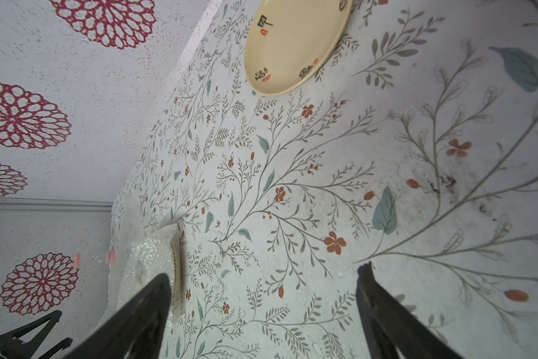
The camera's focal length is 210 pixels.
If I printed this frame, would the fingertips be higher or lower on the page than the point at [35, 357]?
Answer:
higher
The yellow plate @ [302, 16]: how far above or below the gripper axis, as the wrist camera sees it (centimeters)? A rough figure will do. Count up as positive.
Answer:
13
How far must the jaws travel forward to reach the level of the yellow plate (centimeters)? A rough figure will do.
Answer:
24
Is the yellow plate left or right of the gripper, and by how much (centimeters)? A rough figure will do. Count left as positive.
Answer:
-4
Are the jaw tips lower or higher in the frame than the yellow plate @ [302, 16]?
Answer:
lower
